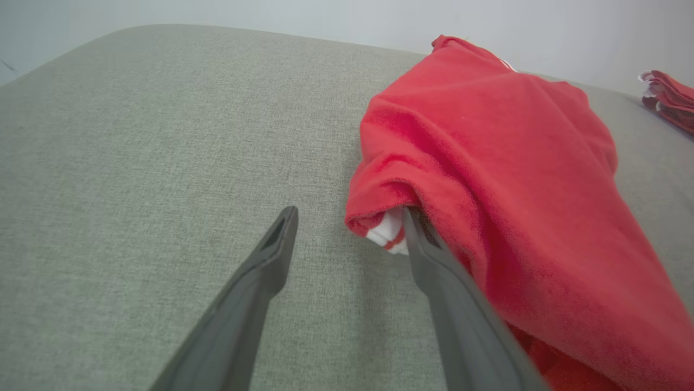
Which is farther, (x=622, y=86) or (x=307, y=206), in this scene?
(x=622, y=86)

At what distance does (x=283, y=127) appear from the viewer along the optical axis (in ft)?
0.66

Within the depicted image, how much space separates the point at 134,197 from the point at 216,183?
0.154 feet

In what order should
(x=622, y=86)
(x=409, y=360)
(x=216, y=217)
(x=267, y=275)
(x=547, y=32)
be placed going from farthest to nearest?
(x=622, y=86), (x=547, y=32), (x=216, y=217), (x=409, y=360), (x=267, y=275)

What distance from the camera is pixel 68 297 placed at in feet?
0.39

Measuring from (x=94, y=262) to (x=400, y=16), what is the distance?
0.61 metres

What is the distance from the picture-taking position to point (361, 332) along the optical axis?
12.8 cm

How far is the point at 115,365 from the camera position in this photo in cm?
10.8

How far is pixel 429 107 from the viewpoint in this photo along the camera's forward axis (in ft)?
0.47

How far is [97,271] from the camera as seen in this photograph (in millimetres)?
126

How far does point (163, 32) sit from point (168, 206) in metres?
0.32

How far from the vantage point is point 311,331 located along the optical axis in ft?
0.41

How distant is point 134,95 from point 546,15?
726 mm

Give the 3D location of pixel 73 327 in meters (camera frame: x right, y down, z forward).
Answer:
(-0.129, 0.057, 0.112)

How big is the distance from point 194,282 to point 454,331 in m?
0.12

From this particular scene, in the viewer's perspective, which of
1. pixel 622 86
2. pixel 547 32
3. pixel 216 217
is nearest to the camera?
pixel 216 217

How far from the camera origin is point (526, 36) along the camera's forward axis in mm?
539

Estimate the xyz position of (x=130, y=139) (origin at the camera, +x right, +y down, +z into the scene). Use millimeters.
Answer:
(-153, -47, 177)

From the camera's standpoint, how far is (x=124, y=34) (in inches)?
12.70

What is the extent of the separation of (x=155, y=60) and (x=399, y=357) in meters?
0.34

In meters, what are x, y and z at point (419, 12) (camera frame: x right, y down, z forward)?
(0.141, -0.389, 0.512)

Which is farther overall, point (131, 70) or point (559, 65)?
point (559, 65)

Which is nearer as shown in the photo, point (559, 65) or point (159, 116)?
point (159, 116)
